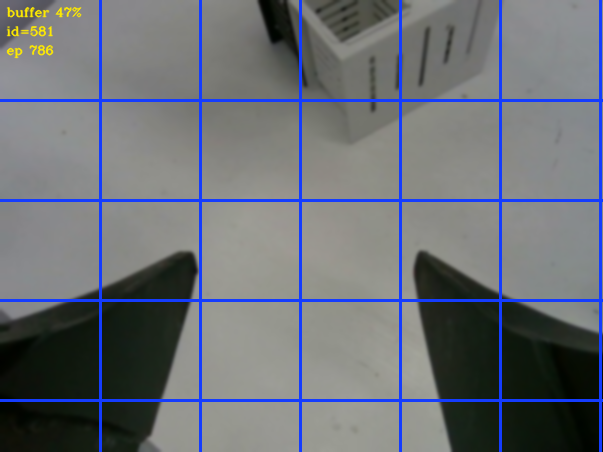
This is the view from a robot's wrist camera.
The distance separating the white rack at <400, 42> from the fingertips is 29.5 cm.
